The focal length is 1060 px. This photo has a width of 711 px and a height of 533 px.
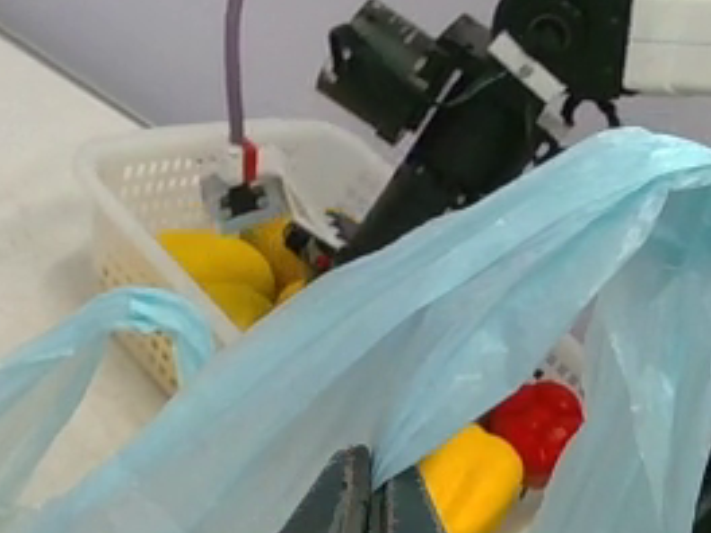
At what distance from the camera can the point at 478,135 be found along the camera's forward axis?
20.75 inches

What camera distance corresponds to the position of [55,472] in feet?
1.87

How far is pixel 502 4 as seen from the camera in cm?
49.3

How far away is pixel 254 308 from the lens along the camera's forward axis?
684 mm

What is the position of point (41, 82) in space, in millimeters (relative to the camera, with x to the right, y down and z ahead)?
(-247, -145, 868)

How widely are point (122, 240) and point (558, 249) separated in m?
0.48

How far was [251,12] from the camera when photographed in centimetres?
89.1

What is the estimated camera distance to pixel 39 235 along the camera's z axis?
72.0 centimetres

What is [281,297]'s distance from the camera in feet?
2.36

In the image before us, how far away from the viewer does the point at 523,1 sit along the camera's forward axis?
1.599 ft

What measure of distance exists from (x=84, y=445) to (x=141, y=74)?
1.458 feet

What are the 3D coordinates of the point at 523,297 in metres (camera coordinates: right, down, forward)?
(0.024, 0.004, 0.147)

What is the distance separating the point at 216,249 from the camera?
0.69 m

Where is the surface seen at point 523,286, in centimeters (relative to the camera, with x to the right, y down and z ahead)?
(2.4, 0.3, 14.7)
